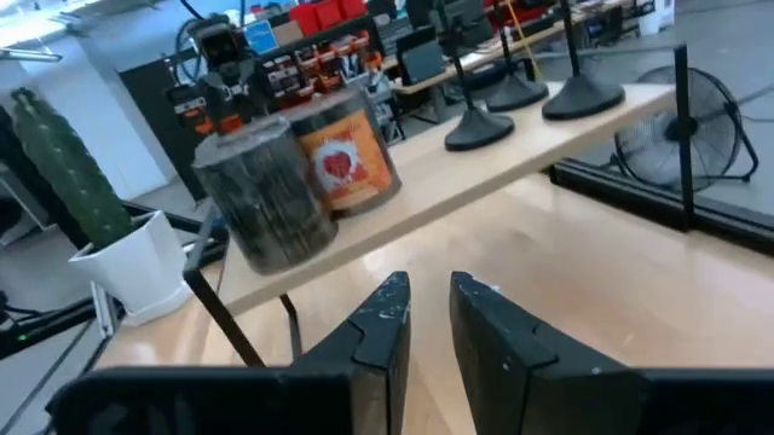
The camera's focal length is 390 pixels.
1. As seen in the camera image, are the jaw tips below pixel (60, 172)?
yes
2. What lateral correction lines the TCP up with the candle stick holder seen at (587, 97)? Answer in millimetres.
right 158 mm
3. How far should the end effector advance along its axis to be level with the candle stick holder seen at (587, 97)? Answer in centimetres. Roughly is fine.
25 cm
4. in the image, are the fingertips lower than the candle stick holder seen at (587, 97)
yes
